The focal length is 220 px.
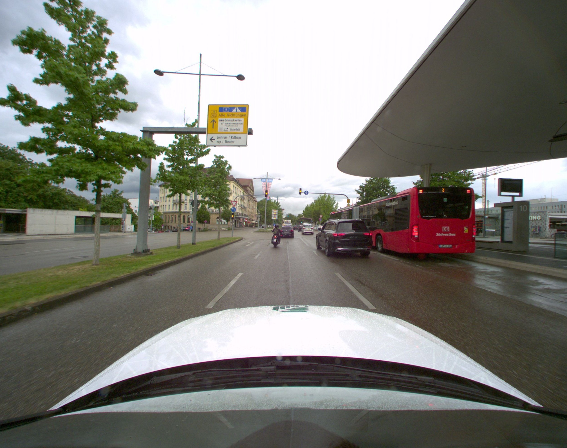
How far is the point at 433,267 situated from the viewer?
7.58m

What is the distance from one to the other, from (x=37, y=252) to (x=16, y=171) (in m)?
29.5

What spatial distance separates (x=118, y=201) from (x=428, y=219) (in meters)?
57.2

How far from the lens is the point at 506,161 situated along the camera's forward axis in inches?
724

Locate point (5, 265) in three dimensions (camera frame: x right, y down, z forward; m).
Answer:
(-11.95, 1.74, 9.66)

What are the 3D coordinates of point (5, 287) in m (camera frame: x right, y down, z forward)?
(-6.58, 1.49, 5.32)

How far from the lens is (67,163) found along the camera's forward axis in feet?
22.4

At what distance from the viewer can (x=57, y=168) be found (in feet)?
26.0

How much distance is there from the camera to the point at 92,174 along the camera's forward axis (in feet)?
22.5

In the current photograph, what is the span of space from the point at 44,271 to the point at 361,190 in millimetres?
45713

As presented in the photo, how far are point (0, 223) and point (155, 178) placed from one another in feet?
101

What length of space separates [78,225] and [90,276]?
122 feet

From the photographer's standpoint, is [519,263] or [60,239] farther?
[60,239]

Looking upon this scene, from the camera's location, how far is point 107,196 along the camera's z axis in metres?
48.4

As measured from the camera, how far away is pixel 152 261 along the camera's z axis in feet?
29.0

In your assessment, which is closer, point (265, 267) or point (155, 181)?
point (265, 267)

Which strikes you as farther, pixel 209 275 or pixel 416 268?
pixel 416 268

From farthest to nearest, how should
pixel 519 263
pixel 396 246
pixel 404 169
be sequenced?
pixel 404 169 → pixel 396 246 → pixel 519 263

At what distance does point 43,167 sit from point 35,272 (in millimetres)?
3497

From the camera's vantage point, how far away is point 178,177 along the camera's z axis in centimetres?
1276

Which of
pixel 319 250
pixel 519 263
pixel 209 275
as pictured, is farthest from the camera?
pixel 319 250

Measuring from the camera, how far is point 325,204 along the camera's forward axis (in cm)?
7373

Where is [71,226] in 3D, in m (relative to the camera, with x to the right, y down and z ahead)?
(-28.11, 0.30, 29.65)
